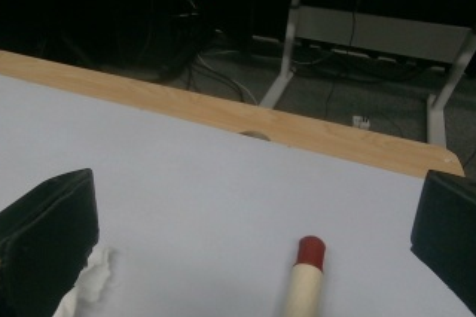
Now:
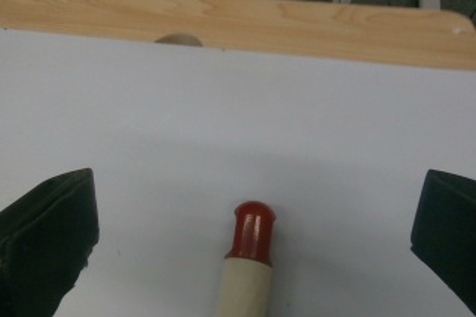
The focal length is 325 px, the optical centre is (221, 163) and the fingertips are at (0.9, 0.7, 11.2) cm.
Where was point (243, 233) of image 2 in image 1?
[306, 251]
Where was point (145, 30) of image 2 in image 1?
[231, 125]
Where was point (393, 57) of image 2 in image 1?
[402, 170]
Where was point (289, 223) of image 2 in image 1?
[332, 257]
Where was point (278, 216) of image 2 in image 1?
[327, 248]
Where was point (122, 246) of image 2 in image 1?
[222, 254]
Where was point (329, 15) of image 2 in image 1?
[359, 137]
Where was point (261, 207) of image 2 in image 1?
[317, 239]
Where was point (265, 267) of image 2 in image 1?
[320, 272]
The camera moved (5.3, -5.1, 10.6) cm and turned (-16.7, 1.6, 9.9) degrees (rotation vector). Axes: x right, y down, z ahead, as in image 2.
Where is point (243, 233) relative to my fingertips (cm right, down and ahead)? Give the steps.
Same point in image 1: (306, 251)
Lens distortion: small
Corrected for the turn = (306, 251) rotated by (16.7, -1.6, -9.9) degrees = (299, 140)
Parallax in y = 140 − 233 = -93 px
Pixels from centre = 140 − 163 = -23 px
Depth = (focal length × move down − pixels from centre × move ahead) ÷ parallax = (325 × (-5.1) − (-23) × 10.6) ÷ (-93) = (-1657.5 − (-243.8)) ÷ (-93) = -1413.7 ÷ (-93) = 15.2 cm
Right of the camera = (x − centre x) × depth ÷ focal length = (243 − 221) × 15.2 ÷ 325 = 1.0 cm
Down from the camera = (y − centre y) × depth ÷ focal length = (233 − 163) × 15.2 ÷ 325 = 3.3 cm
Offset = (right, down, depth) − fingertips = (1.0, 3.3, 15.2) − (0.9, 0.7, 11.2) = (0.1, 2.6, 4.0) cm
Would the fingertips close on that exact spot? no
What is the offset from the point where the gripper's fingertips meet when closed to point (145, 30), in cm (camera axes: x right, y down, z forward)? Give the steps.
Same point in image 1: (231, 125)
Lens distortion: small
Corrected for the turn = (231, 125) rotated by (16.7, -1.6, -9.9) degrees = (206, 23)
Parallax in x = 206 − 145 = 61 px
Pixels from centre = 206 − 221 = -15 px
Depth = (focal length × move right − pixels from centre × move ahead) ÷ parallax = (325 × 5.3 − (-15) × 10.6) ÷ 61 = (1722.5 − (-159)) ÷ 61 = 1881.5 ÷ 61 = 30.8 cm
Right of the camera = (x − centre x) × depth ÷ focal length = (145 − 221) × 30.8 ÷ 325 = -7.2 cm
Down from the camera = (y − centre y) × depth ÷ focal length = (30 − 163) × 30.8 ÷ 325 = -12.6 cm
Offset = (right, down, depth) − fingertips = (-7.2, -12.6, 30.8) − (0.9, 0.7, 11.2) = (-8.1, -13.3, 19.6) cm
Would the fingertips close on that exact spot? no
